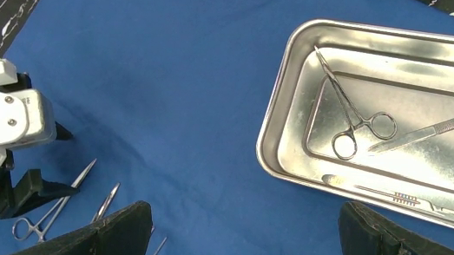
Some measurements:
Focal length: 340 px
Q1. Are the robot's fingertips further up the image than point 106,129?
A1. No.

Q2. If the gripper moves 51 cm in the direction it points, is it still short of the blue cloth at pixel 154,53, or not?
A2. No.

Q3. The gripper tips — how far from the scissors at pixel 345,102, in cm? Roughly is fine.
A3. 24 cm.

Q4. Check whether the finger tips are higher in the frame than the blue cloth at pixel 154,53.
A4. No.

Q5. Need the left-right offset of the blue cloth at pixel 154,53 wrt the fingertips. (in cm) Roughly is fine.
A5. Left 12 cm.

